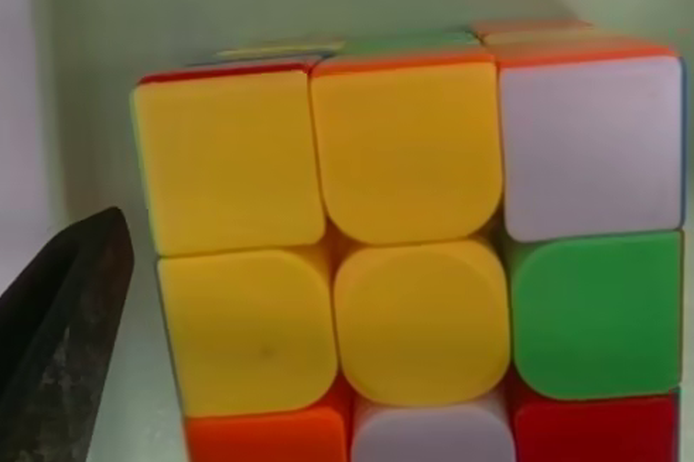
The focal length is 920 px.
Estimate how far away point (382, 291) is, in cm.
9.8
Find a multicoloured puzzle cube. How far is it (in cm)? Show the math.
Position in the image: (419, 185)
Endpoints: (163, 300), (681, 272)
Apparent span = √((681 − 163)² + (300 − 272)²) = 519 px
Real span ≈ 5.5 cm
Distance = focal length × real span / apparent span = 920 × 5.5 / 519 = 9.7 cm
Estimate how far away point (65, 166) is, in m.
0.152
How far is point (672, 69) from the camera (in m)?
0.091
